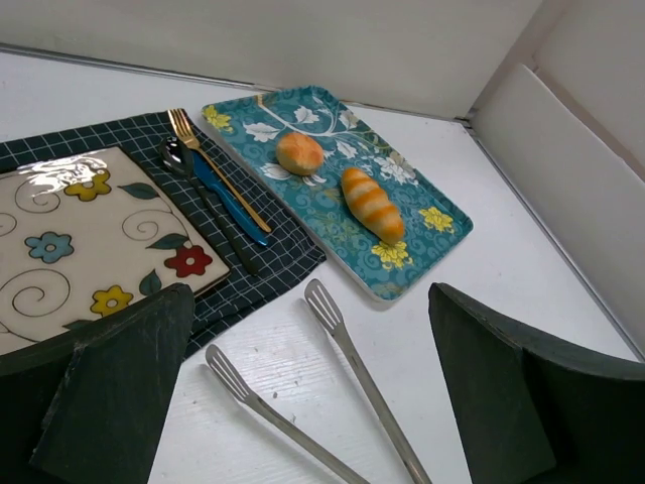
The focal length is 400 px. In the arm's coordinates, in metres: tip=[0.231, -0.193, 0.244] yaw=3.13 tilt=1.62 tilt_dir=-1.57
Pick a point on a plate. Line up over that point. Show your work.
Plate: pixel (92, 232)
Going straight down, the gripper lands at: (211, 453)
Offset right in the picture ≈ -0.150 m
Offset up in the picture ≈ 0.177 m
Picture right, in the arm's axes = (cos(yaw), sin(yaw)) = (cos(3.13), sin(3.13)) = (-1.000, 0.012)
Picture up, in the arm's axes = (-sin(yaw), cos(yaw)) = (-0.012, -1.000)
Move = offset right × picture right + offset up × picture up = -0.150 × (-1.000, 0.012) + 0.177 × (-0.012, -1.000) = (0.148, -0.179) m
Goal = tip + move = (0.231, -0.193) + (0.148, -0.179) = (0.379, -0.372) m
Length of the move = √(0.148² + (-0.179)²) = 0.232 m
Already lined up (within 0.02 m)? 0.232 ≥ 0.02, so no
